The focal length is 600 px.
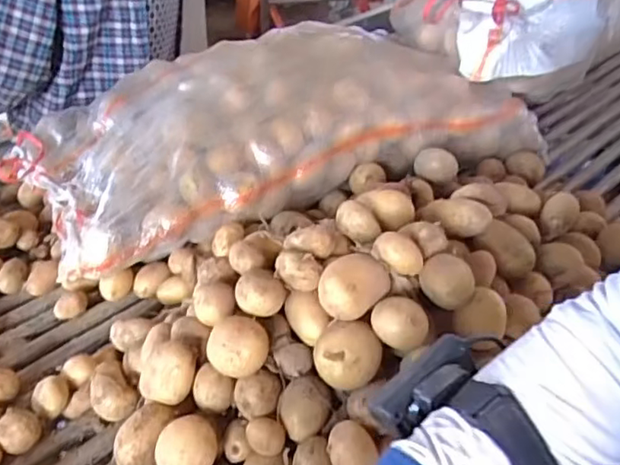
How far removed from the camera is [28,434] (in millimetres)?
516

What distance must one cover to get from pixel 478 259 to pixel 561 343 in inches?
8.77

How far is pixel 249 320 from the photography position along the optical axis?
50.3 cm

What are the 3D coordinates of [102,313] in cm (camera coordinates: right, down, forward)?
(-23.6, 9.0, 66.5)

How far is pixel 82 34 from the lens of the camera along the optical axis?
0.849 m

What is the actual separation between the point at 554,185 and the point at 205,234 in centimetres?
50.5

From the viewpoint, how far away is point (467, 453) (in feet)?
1.044

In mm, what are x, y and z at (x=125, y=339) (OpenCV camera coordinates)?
(-190, 108, 603)

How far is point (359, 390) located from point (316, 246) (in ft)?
0.423

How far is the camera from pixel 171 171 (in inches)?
26.52

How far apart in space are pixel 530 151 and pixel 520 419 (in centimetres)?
63.7

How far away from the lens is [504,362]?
1.162 feet

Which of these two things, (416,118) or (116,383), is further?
(416,118)

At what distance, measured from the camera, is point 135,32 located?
0.911m

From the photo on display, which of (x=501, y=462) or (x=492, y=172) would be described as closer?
(x=501, y=462)

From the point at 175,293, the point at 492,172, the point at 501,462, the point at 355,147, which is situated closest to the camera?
the point at 501,462

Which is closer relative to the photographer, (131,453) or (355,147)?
(131,453)

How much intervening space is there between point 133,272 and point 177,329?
175mm

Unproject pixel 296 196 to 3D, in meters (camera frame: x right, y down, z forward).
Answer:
(-0.019, -0.045, 0.741)

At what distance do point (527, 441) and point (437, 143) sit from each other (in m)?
0.543

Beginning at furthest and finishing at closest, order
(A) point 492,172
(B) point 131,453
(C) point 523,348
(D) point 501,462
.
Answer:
(A) point 492,172 > (B) point 131,453 > (C) point 523,348 > (D) point 501,462

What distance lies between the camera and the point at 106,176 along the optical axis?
2.298 feet

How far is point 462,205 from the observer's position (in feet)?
2.016
